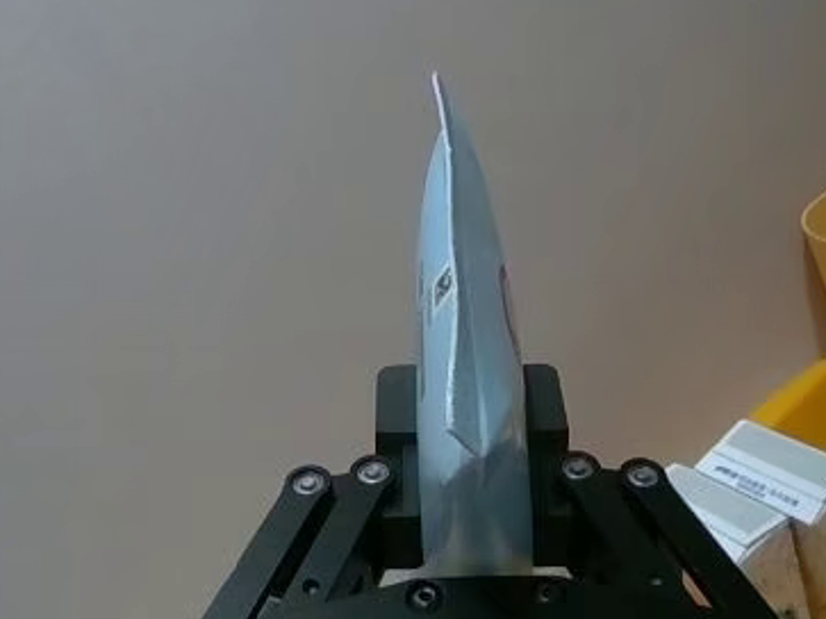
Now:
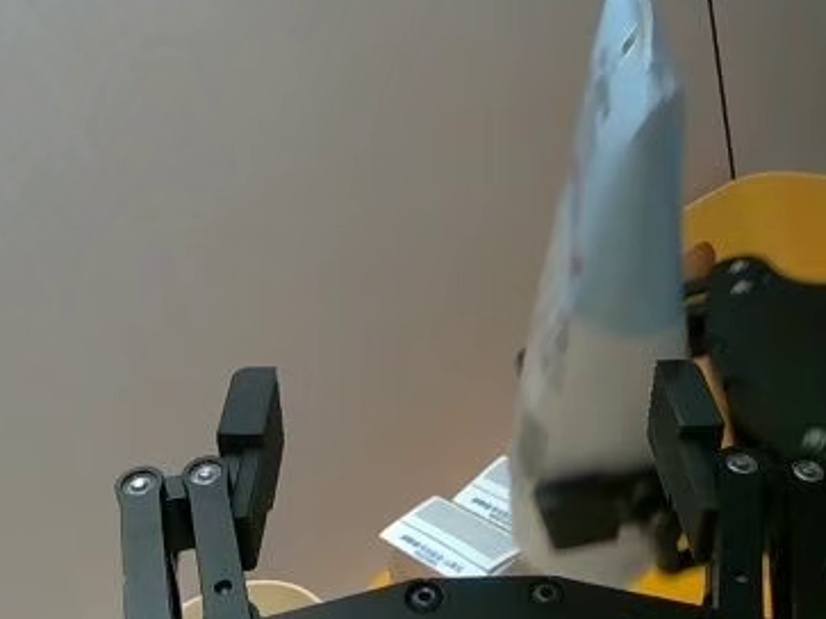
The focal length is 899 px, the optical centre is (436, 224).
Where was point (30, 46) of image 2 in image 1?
[252, 48]
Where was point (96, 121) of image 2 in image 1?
[318, 115]
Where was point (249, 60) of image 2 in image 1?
[457, 34]
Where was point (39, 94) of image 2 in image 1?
[264, 95]
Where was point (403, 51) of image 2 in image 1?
[609, 3]
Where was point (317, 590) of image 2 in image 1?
hidden
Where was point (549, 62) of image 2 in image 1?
out of view
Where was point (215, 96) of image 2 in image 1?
[427, 75]
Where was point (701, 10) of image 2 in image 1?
out of view
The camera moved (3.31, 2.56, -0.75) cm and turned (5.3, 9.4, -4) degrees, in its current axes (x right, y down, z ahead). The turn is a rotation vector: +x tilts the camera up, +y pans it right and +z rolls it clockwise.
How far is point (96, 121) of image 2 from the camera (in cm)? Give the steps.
Same point in image 1: (318, 115)
Lens distortion: small
Without the rotation = (318, 115) rotated by (-5.3, -9.4, 4) degrees = (170, 183)
Parallax in x = 170 - 96 = 74 px
Pixels from centre = 170 - 436 = -266 px
Depth = (focal length * move right - pixels from centre * move ahead) / parallax = (899 * 3.31 - (-266) * (-0.75)) / 74 = (2975.69 - 199.5) / 74 = 2776.19 / 74 = 37.5 cm
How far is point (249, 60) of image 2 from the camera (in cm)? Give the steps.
Same point in image 1: (457, 34)
Lens distortion: small
Without the rotation = (457, 34) rotated by (-5.3, -9.4, 4) degrees = (320, 115)
Parallax in x = 320 - 249 = 71 px
Pixels from centre = 320 - 436 = -116 px
Depth = (focal length * move right - pixels from centre * move ahead) / parallax = (899 * 3.31 - (-116) * (-0.75)) / 71 = (2975.69 - 87) / 71 = 2888.69 / 71 = 40.7 cm
